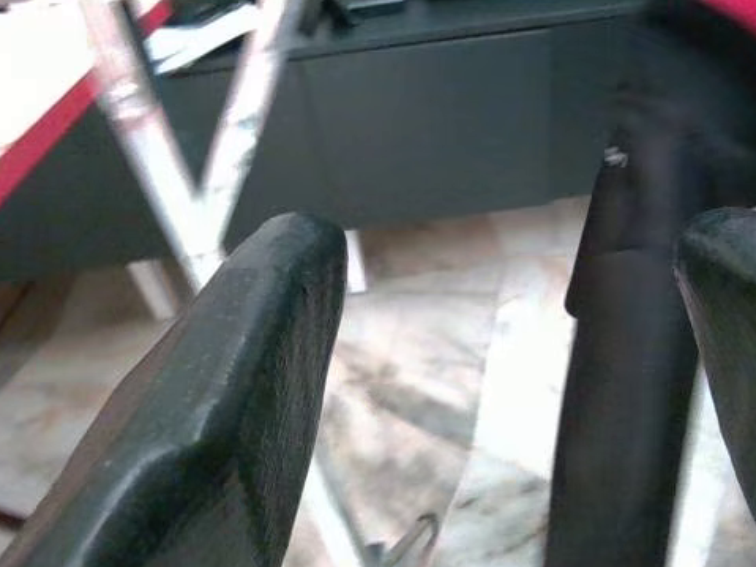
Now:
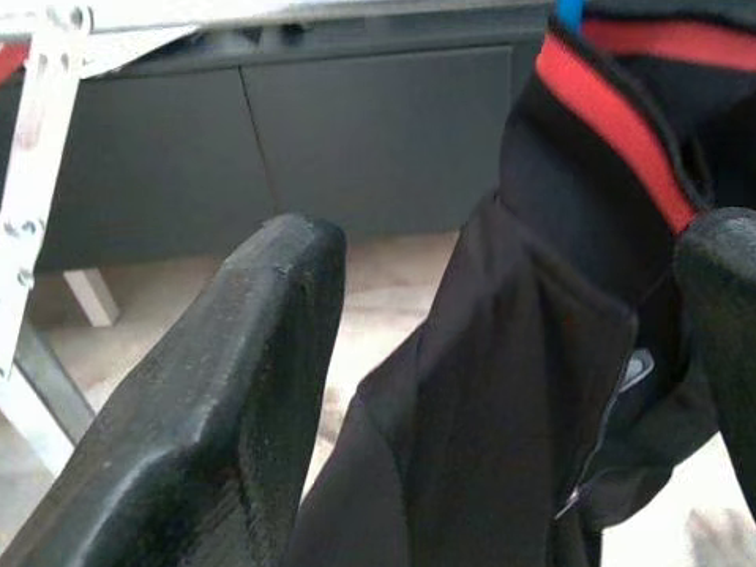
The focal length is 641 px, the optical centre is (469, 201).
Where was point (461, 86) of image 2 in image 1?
[503, 69]
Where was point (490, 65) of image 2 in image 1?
[529, 48]
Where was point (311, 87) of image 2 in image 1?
[363, 76]
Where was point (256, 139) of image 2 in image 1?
[312, 128]
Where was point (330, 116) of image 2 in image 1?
[381, 103]
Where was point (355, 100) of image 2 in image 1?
[404, 87]
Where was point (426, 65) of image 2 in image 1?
[470, 51]
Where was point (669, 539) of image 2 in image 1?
[720, 489]
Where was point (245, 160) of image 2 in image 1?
[302, 148]
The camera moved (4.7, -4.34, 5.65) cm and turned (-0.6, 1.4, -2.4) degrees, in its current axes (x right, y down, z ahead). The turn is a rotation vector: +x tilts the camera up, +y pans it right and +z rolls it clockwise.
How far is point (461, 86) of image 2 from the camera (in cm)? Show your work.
Same point in image 1: (503, 69)
Lens distortion: small
Without the rotation = (503, 69) rotated by (0.6, -1.4, 2.4) degrees = (493, 63)
Parallax in x = 493 - 461 = 32 px
Pixels from centre = 493 - 469 = 24 px
Depth = (focal length × move right - pixels from centre × move ahead) / parallax = (641 × 4.7 - 24 × 5.65) / 32 = (3012.7 - 135.6) / 32 = 2877.1 / 32 = 89.9 cm
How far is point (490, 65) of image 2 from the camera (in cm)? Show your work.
Same point in image 1: (529, 48)
Lens distortion: small
Without the rotation = (529, 48) rotated by (0.6, -1.4, 2.4) degrees = (520, 44)
Parallax in x = 520 - 490 = 30 px
Pixels from centre = 520 - 469 = 51 px
Depth = (focal length × move right - pixels from centre × move ahead) / parallax = (641 × 4.7 - 51 × 5.65) / 30 = (3012.7 - 288.15) / 30 = 2724.55 / 30 = 90.8 cm
